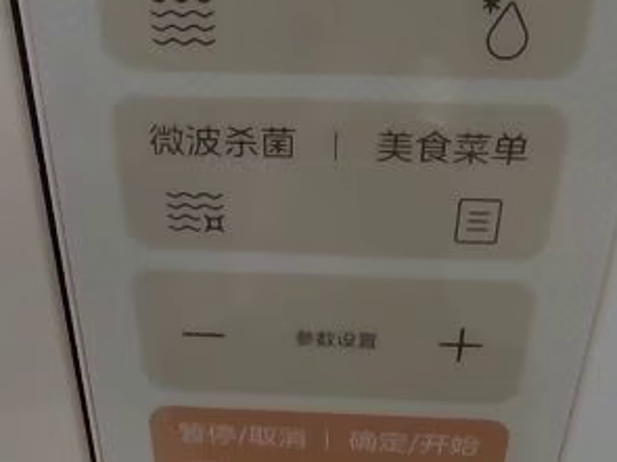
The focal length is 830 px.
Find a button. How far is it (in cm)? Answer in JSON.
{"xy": [396, 339], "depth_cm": 12.3}
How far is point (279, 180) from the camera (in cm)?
11.0
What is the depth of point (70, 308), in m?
0.126
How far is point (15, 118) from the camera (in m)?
0.109
